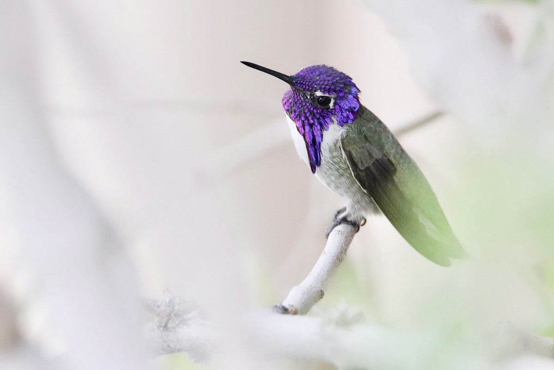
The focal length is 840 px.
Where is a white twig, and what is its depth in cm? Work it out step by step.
Pixel: (320, 272)
Edge pixels: (292, 313), (351, 226)
Size in pixels = √((351 - 292)² + (313 - 226)²) = 105 px
Real size ≈ 2.7 cm
Depth = focal length × real size / size in pixels = 840 × 2.7 / 105 = 21.6 cm
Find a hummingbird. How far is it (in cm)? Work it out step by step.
Pixel: (362, 161)
Edge pixels: (247, 61), (448, 264)
Size in pixels = √((448 - 247)² + (264 - 61)²) = 286 px
Real size ≈ 8.5 cm
Depth = focal length × real size / size in pixels = 840 × 8.5 / 286 = 25.0 cm
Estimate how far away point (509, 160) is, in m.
0.154
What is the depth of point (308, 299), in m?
0.204
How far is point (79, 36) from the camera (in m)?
0.158
